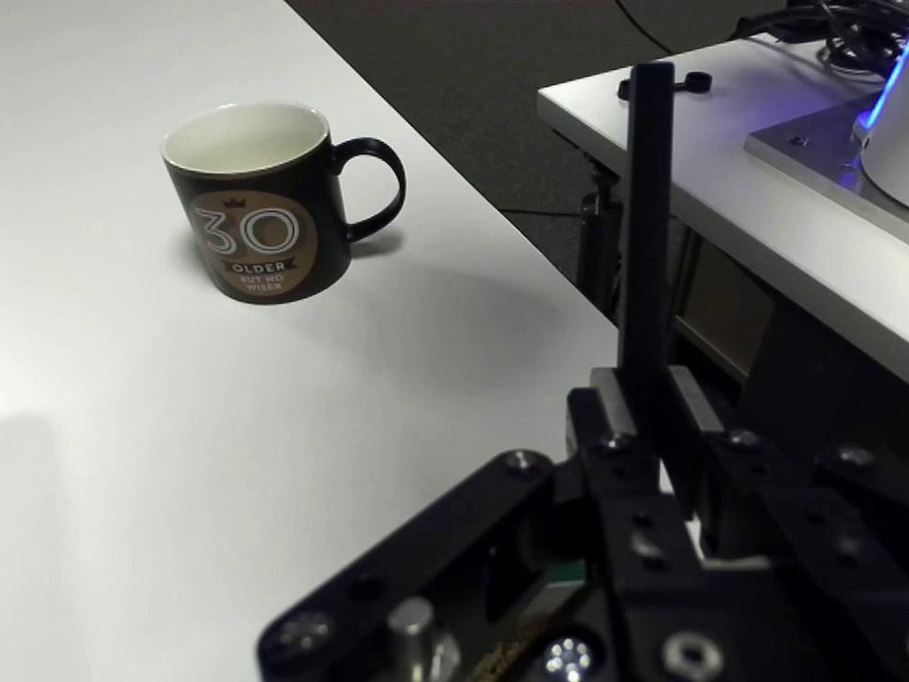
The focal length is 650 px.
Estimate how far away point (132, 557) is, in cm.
27.3
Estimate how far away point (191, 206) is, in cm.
35.1
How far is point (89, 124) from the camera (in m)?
0.563
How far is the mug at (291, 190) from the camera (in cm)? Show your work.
Actual size ≈ 11.9 cm
Edge pixels: (193, 229), (392, 151)
Apparent size = √((392 − 193)² + (229 − 151)²) = 214 px
Distance from the camera = focal length × actual size / apparent size = 650 × 11.9 / 214 = 36.1 cm
